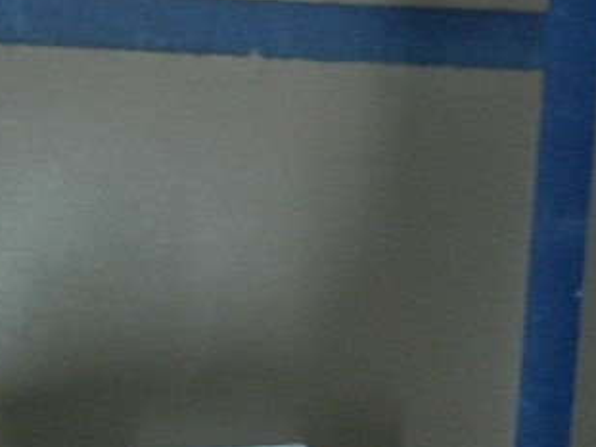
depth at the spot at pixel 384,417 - 17 centimeters
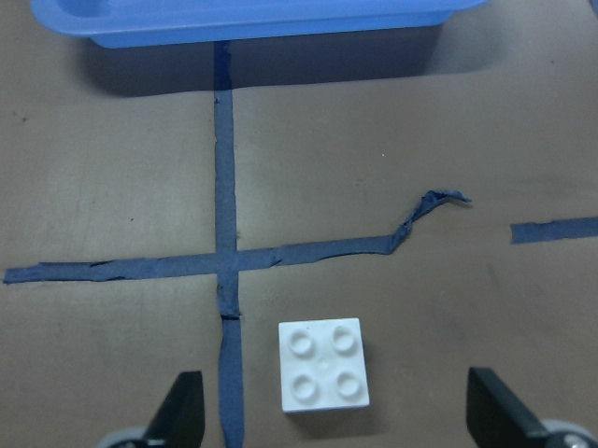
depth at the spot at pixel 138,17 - 22 centimeters
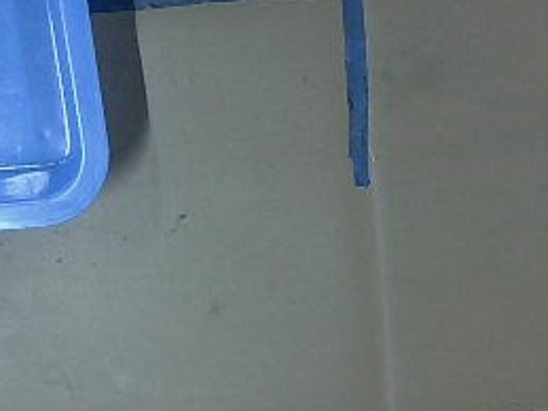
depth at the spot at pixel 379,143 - 48 centimeters
